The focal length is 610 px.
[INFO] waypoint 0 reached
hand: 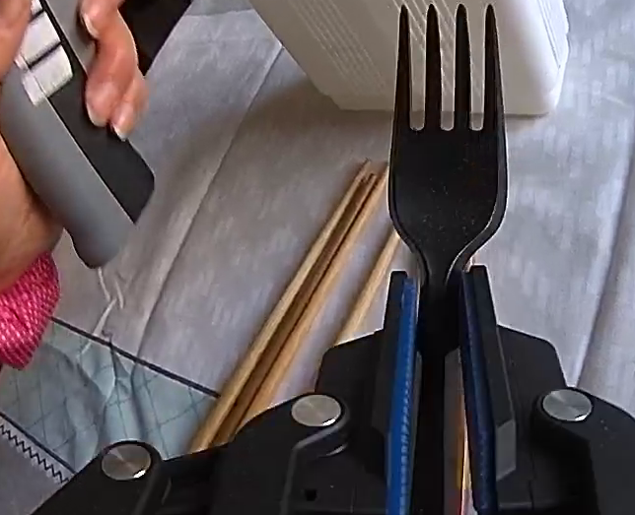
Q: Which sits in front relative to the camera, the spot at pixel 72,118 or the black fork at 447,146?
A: the black fork at 447,146
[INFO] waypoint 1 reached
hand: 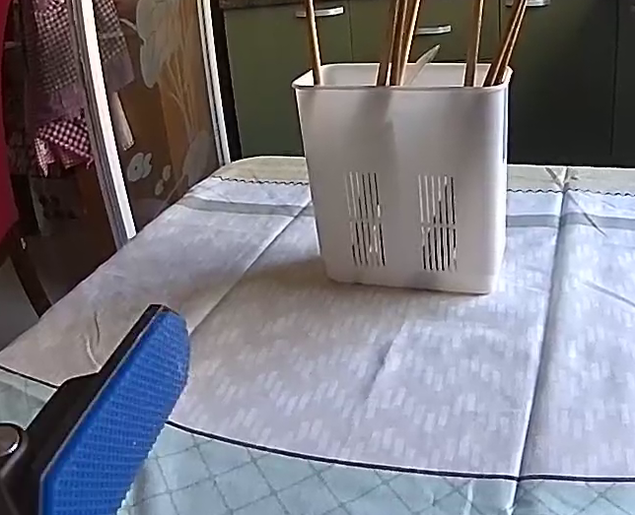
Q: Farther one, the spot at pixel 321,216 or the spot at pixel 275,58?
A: the spot at pixel 275,58
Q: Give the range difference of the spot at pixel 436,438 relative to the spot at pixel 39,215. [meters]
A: about -1.891 m
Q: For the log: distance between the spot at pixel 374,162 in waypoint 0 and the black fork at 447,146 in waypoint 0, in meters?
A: about 0.185 m
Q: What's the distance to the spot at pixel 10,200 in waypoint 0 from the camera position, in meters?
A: about 0.181 m
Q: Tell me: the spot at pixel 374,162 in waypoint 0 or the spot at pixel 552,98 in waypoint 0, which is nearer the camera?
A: the spot at pixel 552,98 in waypoint 0
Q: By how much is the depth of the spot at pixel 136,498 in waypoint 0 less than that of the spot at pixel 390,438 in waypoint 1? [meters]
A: 0.259 m
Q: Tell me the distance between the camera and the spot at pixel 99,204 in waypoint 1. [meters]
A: about 1.574 m
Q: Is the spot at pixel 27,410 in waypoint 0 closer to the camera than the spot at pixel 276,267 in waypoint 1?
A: yes
